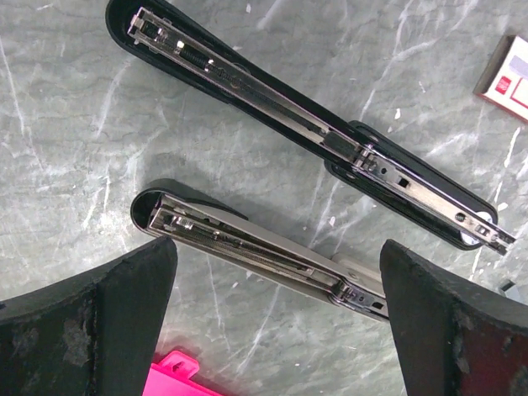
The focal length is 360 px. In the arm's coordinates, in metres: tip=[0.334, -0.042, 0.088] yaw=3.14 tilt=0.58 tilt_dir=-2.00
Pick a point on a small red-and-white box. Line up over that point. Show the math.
Small red-and-white box: pixel (526, 83)
Going straight down, the gripper lands at: (247, 181)
Offset right in the image: about 0.184 m
Offset up in the image: about 0.057 m
Image right, in the arm's axes = (cos(yaw), sin(yaw)) = (cos(3.14), sin(3.14)) = (-1.000, 0.002)
Image up, in the arm's axes = (-sin(yaw), cos(yaw)) = (-0.002, -1.000)
Move = offset right * image right + offset up * image up = 0.184 * (-1.000, 0.002) + 0.057 * (-0.002, -1.000) = (-0.184, -0.057) m
New position = tip + move = (0.334, -0.042) + (-0.184, -0.057) = (0.150, -0.099) m
Distance to move = sqrt((-0.184)^2 + (-0.057)^2) = 0.193 m
Lined up before moving (within 0.02 m)? 0.193 >= 0.02, so no
